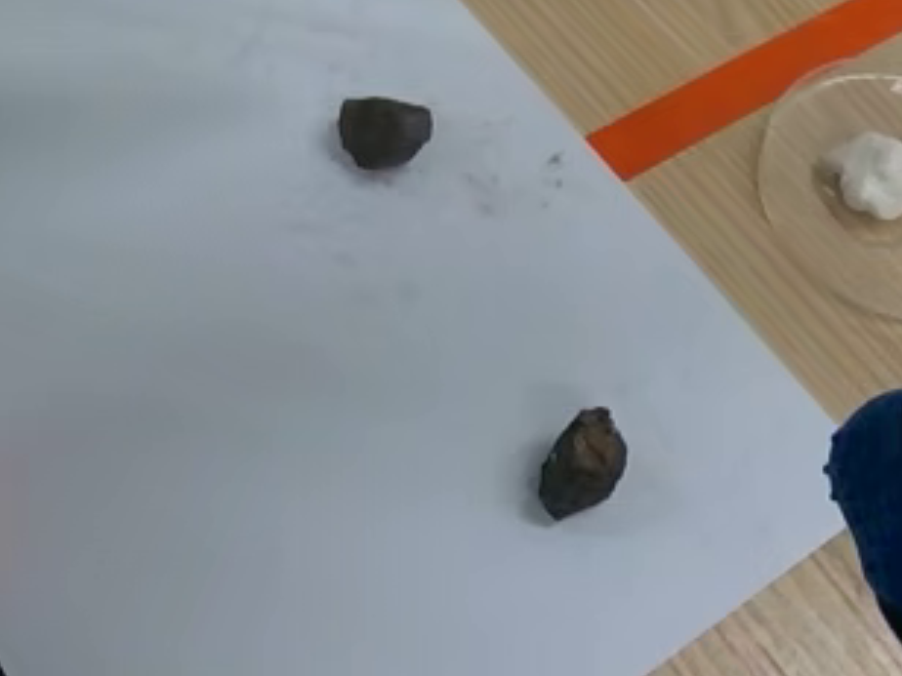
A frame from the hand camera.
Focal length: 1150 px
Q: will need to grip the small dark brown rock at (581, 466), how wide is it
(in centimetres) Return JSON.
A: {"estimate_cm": 1.9}
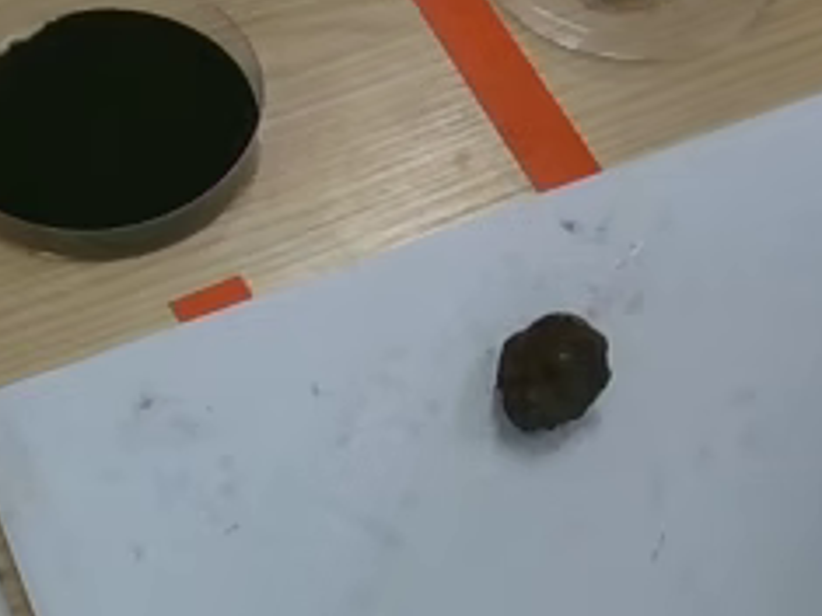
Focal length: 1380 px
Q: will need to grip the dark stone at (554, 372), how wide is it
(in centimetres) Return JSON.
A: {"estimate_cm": 2.9}
